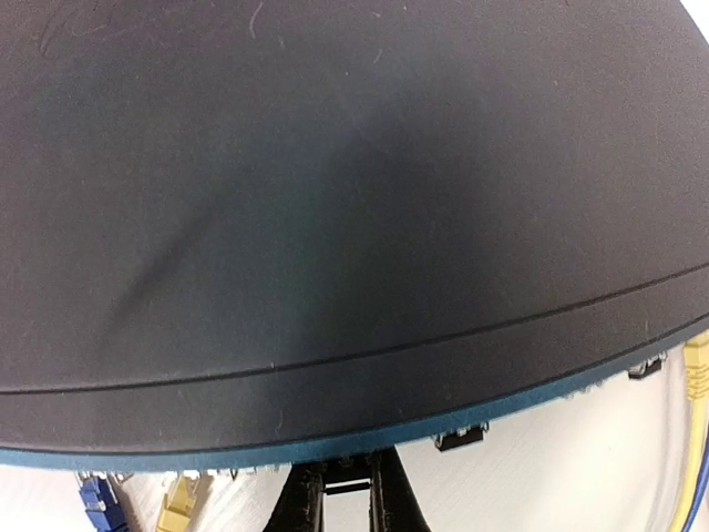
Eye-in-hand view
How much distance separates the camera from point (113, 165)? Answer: approx. 0.083 meters
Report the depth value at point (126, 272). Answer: approx. 0.078 meters
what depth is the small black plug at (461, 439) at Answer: approx. 0.085 meters
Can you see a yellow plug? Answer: yes
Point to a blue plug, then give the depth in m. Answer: (96, 505), 0.093 meters
